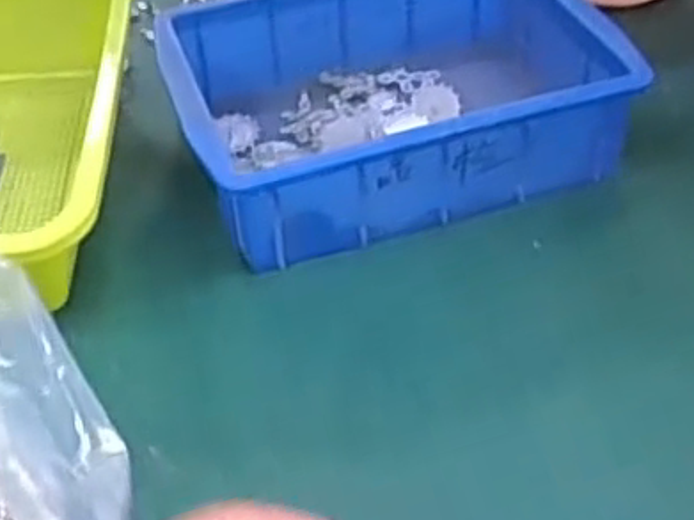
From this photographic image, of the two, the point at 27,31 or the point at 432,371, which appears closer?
the point at 432,371

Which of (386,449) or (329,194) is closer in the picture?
(386,449)

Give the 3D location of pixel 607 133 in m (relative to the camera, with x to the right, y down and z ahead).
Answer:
(0.140, -0.068, 0.569)

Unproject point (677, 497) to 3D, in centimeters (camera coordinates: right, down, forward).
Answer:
(14.1, 10.1, 46.7)

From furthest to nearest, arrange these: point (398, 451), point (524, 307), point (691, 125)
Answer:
point (691, 125)
point (524, 307)
point (398, 451)

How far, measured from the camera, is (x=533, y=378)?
0.50 meters

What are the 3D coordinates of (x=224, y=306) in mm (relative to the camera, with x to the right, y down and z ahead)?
(-64, 24, 549)

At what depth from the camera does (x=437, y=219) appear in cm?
57.1

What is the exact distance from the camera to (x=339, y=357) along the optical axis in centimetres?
52.0

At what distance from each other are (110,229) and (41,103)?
0.15m

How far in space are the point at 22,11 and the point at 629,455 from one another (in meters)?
0.45

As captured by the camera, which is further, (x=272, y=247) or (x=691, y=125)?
(x=691, y=125)

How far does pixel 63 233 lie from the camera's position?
532 mm

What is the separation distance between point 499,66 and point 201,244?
0.777ft

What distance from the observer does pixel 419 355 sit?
51.4cm

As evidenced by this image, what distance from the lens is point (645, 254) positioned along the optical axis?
0.56 m

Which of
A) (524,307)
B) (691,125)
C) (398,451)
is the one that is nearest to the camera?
(398,451)

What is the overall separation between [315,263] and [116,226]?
0.375ft

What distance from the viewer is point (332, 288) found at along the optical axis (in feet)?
1.80

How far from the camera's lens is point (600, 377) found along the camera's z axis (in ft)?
1.64

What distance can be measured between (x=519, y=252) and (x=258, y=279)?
138mm

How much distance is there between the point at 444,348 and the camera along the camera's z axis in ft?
1.69

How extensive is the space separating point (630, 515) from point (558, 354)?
8.3cm
